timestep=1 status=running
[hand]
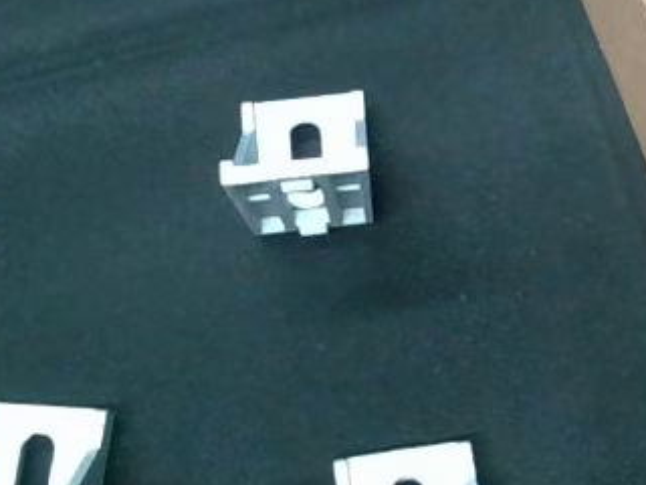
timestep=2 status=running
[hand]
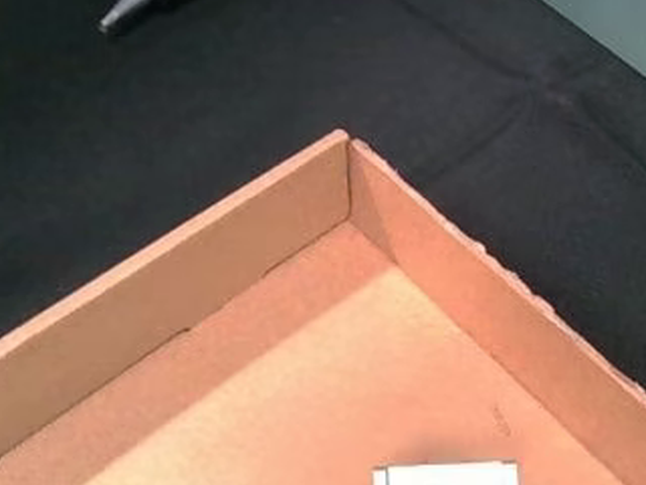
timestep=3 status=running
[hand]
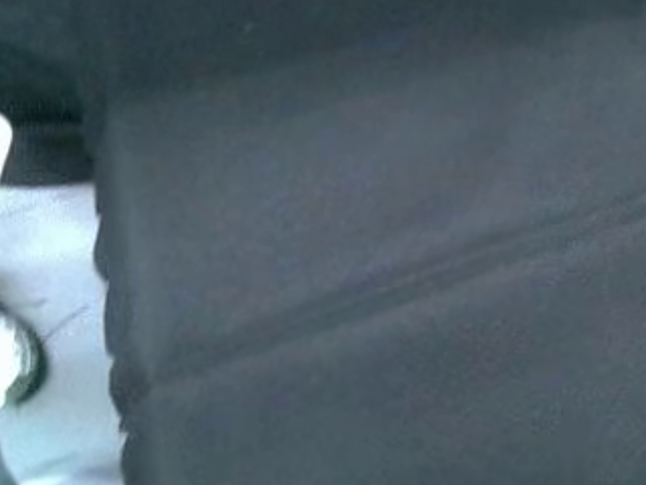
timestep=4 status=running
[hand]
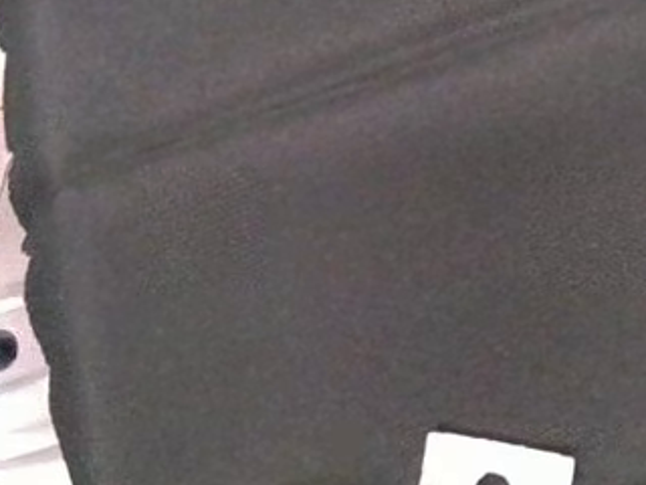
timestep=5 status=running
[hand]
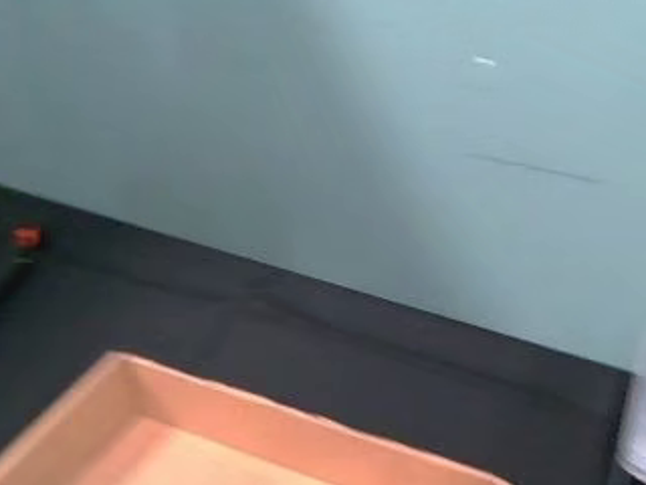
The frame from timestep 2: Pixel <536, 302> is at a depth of 8 in.
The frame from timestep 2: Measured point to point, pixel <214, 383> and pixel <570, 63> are 7 in apart.
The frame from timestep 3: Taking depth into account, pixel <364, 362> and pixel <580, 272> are 4 in apart.
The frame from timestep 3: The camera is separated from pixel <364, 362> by 12 in.
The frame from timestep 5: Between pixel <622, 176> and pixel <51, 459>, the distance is 19 in.
